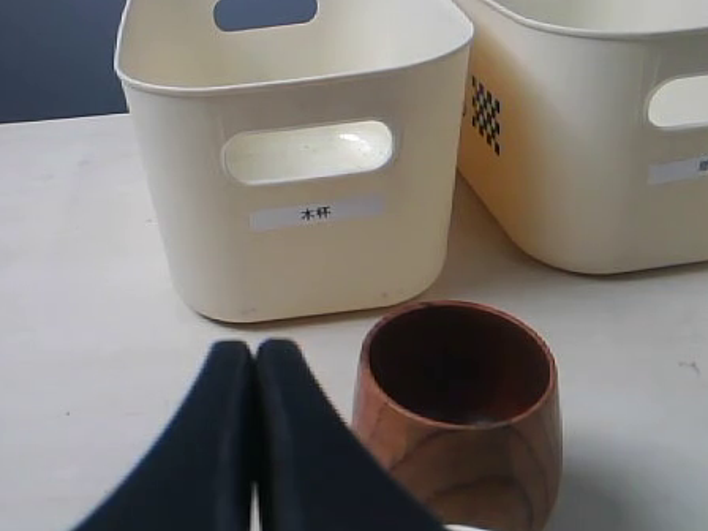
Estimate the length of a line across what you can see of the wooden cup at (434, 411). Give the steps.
Actual size ≈ 7.3 cm
Endpoints: (355, 400), (561, 430)
Size in pixels = sqrt((561 - 355)^2 + (430 - 400)^2) = 208 px
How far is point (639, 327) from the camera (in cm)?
41.6
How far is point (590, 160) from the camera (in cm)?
41.2
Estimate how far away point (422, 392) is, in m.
0.343
